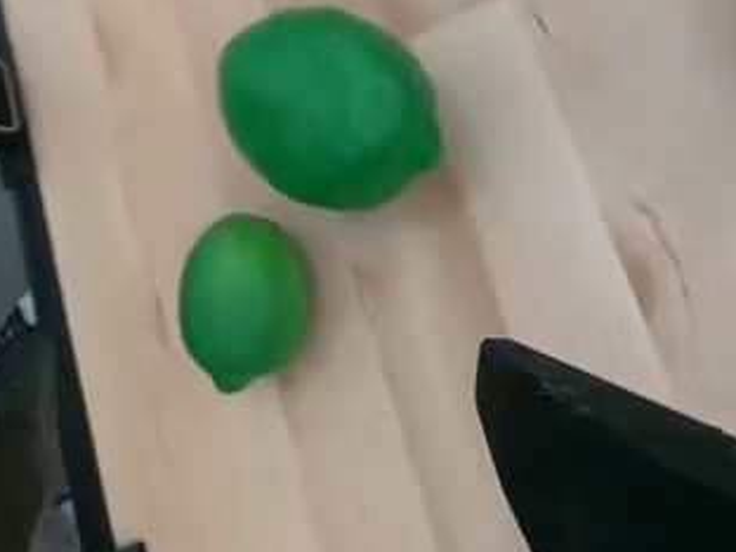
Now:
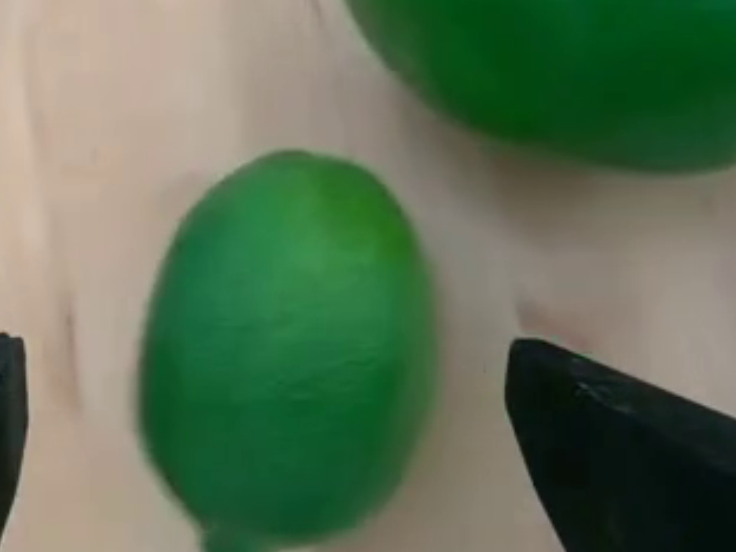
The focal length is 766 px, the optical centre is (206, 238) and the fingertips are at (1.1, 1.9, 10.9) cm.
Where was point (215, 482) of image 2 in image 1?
[210, 355]
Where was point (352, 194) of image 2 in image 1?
[250, 236]
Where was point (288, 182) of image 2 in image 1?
[225, 233]
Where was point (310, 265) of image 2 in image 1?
[234, 269]
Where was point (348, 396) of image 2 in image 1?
[255, 318]
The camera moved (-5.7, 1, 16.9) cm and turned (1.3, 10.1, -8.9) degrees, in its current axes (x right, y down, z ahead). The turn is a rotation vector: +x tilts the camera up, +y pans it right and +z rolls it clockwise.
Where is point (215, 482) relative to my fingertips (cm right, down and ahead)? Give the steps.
Match in image 1: (210, 355)
Lens distortion: small
Without the rotation = (210, 355) rotated by (-1.3, -10.1, 8.9) degrees = (54, 364)
Shift in x = 54 - 215 = -161 px
Pixels from centre = 54 - 206 = -152 px
Depth = (focal length * move right - pixels from centre * move ahead) / shift = (766 * (-5.7) - (-152) * 16.9) / (-161) = (-4366.2 - (-2568.8)) / (-161) = -1797.4 / (-161) = 11.2 cm
Right of the camera = (x - centre x) * depth / focal length = (215 - 206) * 11.2 / 766 = 0.1 cm
Down from the camera = (y - centre y) * depth / focal length = (482 - 238) * 11.2 / 766 = 3.6 cm
From the fingertips = (right, down, depth) - fingertips = (0.1, 3.6, 11.2) - (1.1, 1.9, 10.9) = (-1.0, 1.7, 0.3) cm
Would closing now pinch that exact spot? maybe
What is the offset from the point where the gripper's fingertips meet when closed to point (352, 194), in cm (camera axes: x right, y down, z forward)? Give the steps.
Match in image 1: (250, 236)
Lens distortion: small
Without the rotation = (250, 236) rotated by (-1.3, -10.1, 8.9) degrees = (113, 250)
Shift in x = 113 - 352 = -239 px
Pixels from centre = 113 - 206 = -93 px
Depth = (focal length * move right - pixels from centre * move ahead) / shift = (766 * (-5.7) - (-93) * 16.9) / (-239) = (-4366.2 - (-1571.7)) / (-239) = -2794.5 / (-239) = 11.7 cm
Right of the camera = (x - centre x) * depth / focal length = (352 - 206) * 11.7 / 766 = 2.2 cm
Down from the camera = (y - centre y) * depth / focal length = (194 - 238) * 11.7 / 766 = -0.7 cm
From the fingertips = (right, down, depth) - fingertips = (2.2, -0.7, 11.7) - (1.1, 1.9, 10.9) = (1.1, -2.6, 0.8) cm
Would closing now pinch that exact spot? no
